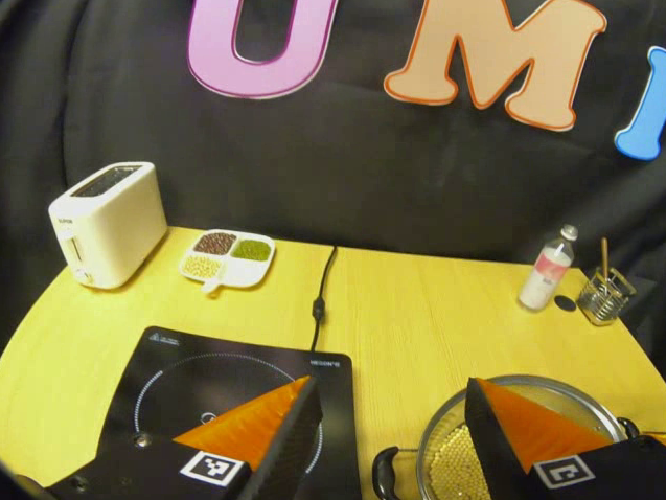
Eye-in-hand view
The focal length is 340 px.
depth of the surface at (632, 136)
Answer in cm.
42.0 centimetres, roughly.
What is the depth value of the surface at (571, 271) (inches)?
Looks like 26.3 inches.
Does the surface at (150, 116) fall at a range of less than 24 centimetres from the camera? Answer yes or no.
No.
